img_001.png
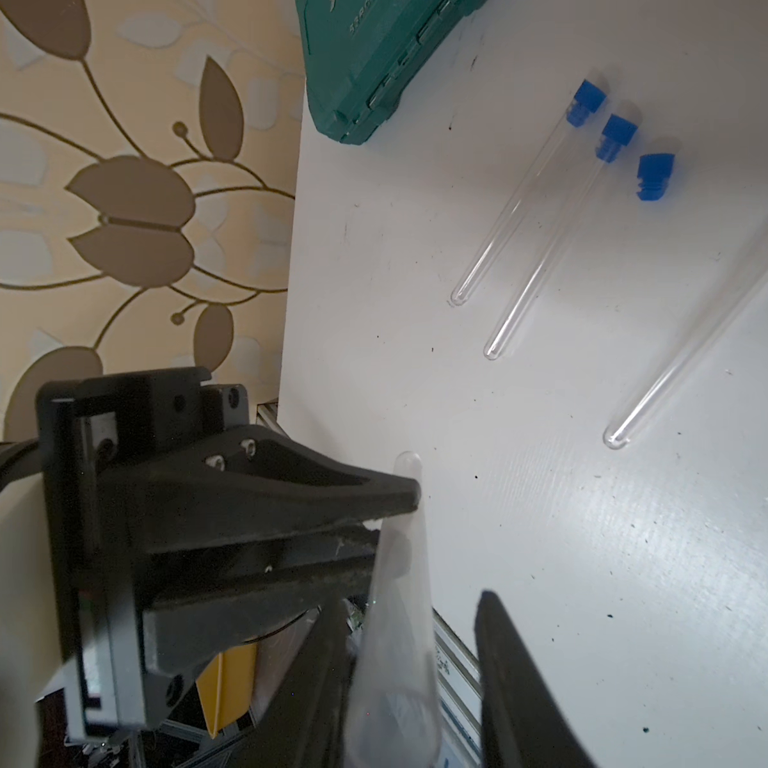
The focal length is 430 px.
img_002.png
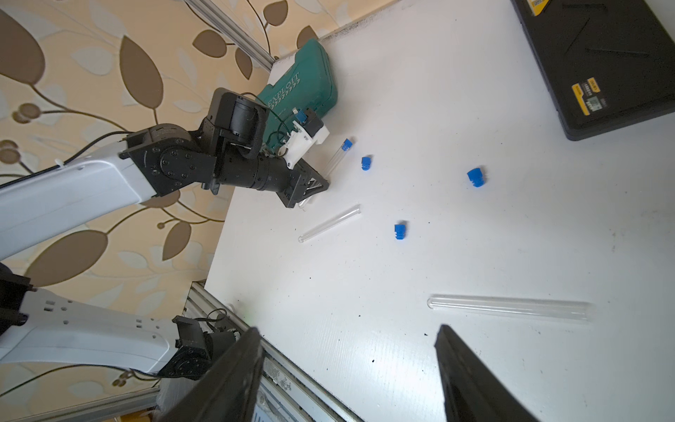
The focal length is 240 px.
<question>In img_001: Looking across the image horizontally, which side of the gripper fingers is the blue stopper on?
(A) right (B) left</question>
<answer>A</answer>
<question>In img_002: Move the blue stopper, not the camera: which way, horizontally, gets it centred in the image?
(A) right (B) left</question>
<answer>B</answer>
